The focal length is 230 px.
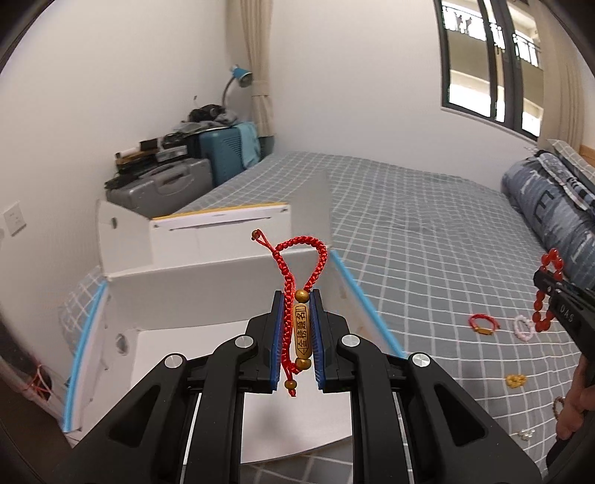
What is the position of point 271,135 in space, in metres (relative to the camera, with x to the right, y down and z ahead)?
(-0.141, -0.627, 1.201)

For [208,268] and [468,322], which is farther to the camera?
[468,322]

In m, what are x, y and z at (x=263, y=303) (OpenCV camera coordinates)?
(-0.050, 0.090, 0.339)

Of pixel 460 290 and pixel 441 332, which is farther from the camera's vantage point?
pixel 460 290

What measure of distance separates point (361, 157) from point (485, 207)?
0.72m

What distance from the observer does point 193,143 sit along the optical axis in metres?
0.92

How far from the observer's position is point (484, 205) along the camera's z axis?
0.80m

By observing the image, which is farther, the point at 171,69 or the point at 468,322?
the point at 171,69

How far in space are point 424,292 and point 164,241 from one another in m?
0.58

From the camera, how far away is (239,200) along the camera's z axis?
0.82 metres

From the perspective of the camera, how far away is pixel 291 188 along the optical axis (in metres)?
0.91

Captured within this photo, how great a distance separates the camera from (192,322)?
321 mm

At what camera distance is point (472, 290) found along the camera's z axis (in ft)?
1.30

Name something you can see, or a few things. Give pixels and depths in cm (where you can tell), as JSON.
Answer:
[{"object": "gold tube bead", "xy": [300, 328], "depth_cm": 10.9}, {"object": "open white box", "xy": [179, 294], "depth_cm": 28.8}, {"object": "red cord bracelet", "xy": [482, 322]}]

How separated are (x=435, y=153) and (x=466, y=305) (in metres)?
0.97

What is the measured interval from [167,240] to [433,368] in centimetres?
53.6

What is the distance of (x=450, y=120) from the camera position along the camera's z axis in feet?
2.84

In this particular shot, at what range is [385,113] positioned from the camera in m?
1.00
